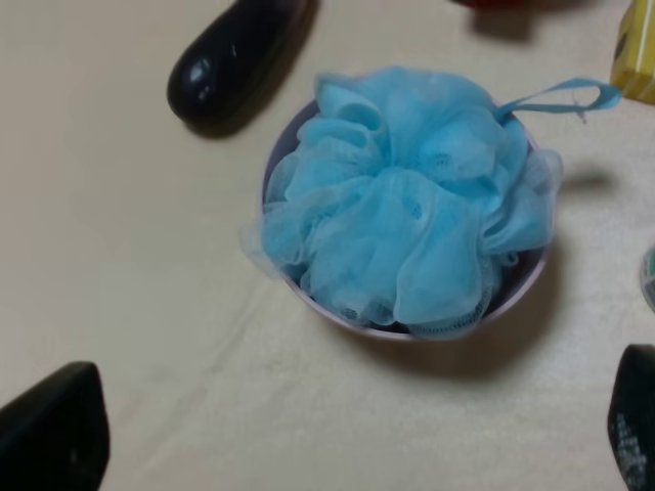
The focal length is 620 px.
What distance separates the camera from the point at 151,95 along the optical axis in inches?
16.41

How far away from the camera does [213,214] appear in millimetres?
386

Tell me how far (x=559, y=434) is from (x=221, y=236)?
0.222 m

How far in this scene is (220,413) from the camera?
34.3cm

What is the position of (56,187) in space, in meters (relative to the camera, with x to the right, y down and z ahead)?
(-0.168, -0.034, 0.393)

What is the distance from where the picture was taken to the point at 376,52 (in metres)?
0.429

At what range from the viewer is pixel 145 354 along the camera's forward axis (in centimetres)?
35.5

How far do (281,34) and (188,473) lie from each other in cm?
27.2

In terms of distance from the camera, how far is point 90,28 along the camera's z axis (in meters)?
0.437

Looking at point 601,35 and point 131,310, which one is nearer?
point 131,310

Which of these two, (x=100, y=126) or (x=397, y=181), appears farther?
(x=100, y=126)

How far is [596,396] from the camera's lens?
13.61 inches

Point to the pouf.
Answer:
(404, 205)

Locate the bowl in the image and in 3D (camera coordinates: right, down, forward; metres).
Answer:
(522,281), at (0.093, 0.019, 0.297)

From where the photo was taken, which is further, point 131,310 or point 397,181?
point 131,310

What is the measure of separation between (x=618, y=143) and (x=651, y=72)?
0.153 feet

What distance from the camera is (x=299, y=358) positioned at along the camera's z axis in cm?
35.3

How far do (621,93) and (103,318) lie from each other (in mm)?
354

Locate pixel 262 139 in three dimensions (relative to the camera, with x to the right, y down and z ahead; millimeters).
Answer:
(-41, -67, 405)
